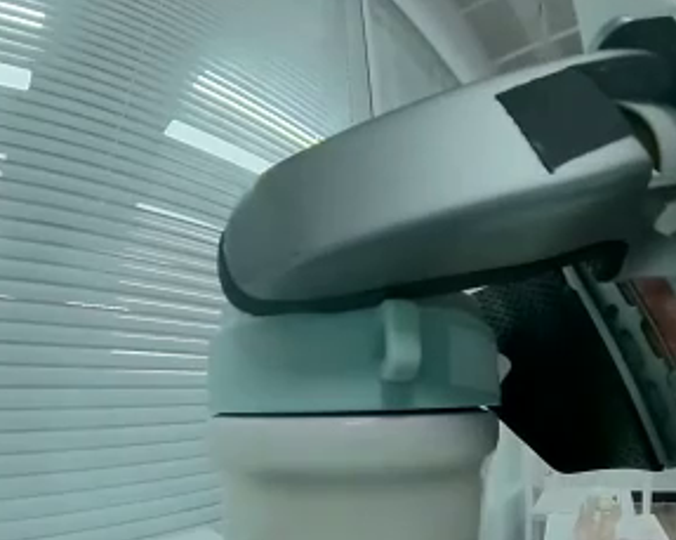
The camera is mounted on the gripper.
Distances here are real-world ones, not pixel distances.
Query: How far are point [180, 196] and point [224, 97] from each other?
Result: 22.8 cm
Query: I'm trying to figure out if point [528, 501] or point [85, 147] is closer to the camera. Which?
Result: Point [85, 147]
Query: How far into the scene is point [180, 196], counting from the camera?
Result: 50.6 cm
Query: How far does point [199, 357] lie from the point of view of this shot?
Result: 45.4 cm
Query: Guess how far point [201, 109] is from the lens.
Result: 57.7 cm
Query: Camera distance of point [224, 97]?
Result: 62.1 cm
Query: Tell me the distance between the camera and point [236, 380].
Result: 7.2 cm
